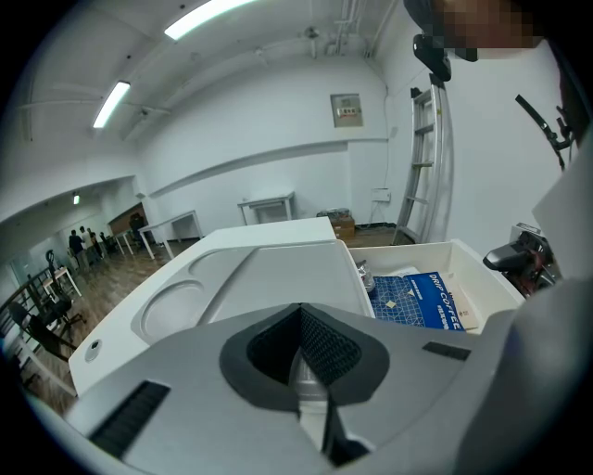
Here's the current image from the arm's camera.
Q1. Need depth of point <208, 156> from the camera. Answer in centimeters. Round it.
A1. 209 centimeters.

Q2. Need depth of point <262, 148> from the camera. Answer in centimeters. Round it.
A2. 201 centimeters.

Q3. Need depth of point <280, 188> from the camera. Answer in centimeters. Round it.
A3. 233 centimeters.

Q4. Need depth of point <279, 256> from the camera. Answer in centimeters. Round it.
A4. 20 centimeters.

Q5. Need depth of point <392, 234> from the camera. Answer in centimeters. Round it.
A5. 204 centimeters.

